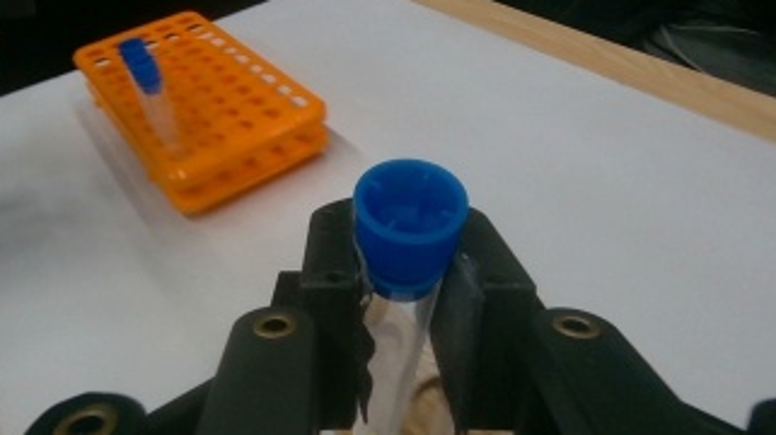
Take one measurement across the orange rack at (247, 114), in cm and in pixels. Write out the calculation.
True size: about 12.6 cm
Opposite edges: (127, 139), (270, 63)
Size in the image = sqrt((270 - 127)^2 + (139 - 63)^2) = 162 px
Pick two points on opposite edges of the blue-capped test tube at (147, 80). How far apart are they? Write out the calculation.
True size: about 7.4 cm
Opposite edges: (131, 40), (176, 152)
Size in the image = sqrt((176 - 131)^2 + (152 - 40)^2) = 121 px
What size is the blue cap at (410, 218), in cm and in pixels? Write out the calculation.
True size: about 2.1 cm
Opposite edges: (410, 160), (410, 298)
Size in the image = 298 - 160 = 138 px
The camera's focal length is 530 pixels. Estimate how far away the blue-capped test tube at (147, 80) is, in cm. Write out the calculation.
Distance from the camera = focal length * true size / size in the image = 530 * 7.4 / 121 = 32.4 cm
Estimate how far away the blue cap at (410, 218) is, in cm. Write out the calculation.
Distance from the camera = focal length * true size / size in the image = 530 * 2.1 / 138 = 8.1 cm
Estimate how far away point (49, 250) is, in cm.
36.0
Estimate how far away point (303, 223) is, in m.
0.356
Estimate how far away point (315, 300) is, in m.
0.074
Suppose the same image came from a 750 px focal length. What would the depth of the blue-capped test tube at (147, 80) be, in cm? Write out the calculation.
Distance from the camera = focal length * true size / size in the image = 750 * 7.4 / 121 = 45.9 cm
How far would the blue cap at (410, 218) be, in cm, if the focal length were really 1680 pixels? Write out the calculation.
Distance from the camera = focal length * true size / size in the image = 1680 * 2.1 / 138 = 25.6 cm
